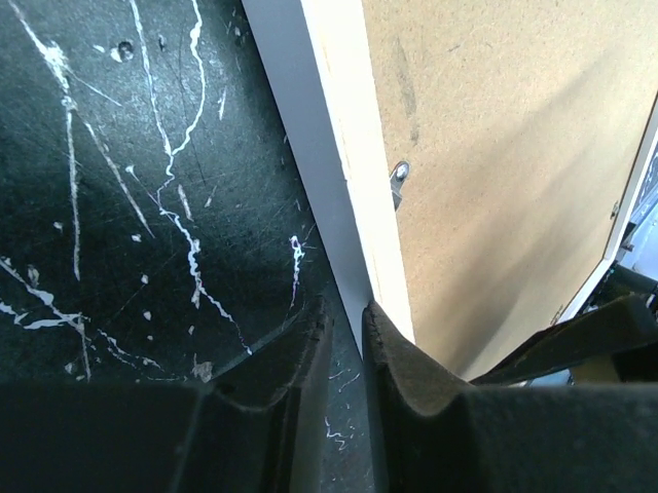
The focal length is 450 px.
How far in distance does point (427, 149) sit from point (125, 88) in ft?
0.32

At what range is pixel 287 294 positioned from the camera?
0.475 feet

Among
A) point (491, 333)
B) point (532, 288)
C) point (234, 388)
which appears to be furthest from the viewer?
point (532, 288)

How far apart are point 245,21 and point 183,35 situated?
15 millimetres

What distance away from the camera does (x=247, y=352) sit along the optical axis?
143 millimetres

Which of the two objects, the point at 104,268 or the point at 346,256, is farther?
the point at 346,256

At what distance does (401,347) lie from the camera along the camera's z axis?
0.10m

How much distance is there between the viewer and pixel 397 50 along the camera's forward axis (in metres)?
0.12

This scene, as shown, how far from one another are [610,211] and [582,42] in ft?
0.87

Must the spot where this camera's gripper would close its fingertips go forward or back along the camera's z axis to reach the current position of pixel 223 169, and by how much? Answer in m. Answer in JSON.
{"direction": "back", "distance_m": 0.040}

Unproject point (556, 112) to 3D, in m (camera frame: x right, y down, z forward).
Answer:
(0.114, -0.067, 0.216)

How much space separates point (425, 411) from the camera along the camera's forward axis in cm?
4.0

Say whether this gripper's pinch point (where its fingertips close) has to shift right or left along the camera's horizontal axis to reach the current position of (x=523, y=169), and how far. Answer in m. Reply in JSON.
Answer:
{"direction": "right", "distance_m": 0.093}

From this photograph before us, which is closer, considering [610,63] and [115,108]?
[115,108]

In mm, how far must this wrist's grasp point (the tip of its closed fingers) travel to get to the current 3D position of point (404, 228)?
37

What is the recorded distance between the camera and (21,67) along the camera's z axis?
7.4 centimetres

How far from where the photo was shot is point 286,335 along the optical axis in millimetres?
106

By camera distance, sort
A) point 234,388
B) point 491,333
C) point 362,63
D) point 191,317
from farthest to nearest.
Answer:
1. point 491,333
2. point 191,317
3. point 362,63
4. point 234,388

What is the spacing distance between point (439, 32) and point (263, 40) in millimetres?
60

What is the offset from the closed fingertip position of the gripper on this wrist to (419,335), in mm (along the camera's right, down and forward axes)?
(39, 24, 63)

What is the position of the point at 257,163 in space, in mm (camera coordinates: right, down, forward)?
(-18, -21, 115)

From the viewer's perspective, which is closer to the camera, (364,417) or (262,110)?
(262,110)

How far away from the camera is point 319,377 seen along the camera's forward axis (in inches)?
4.20

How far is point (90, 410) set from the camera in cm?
3.3

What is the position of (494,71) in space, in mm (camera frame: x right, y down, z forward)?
(61, -64, 160)

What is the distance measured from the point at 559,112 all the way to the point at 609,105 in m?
0.09

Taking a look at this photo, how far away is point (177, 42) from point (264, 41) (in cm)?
1.9
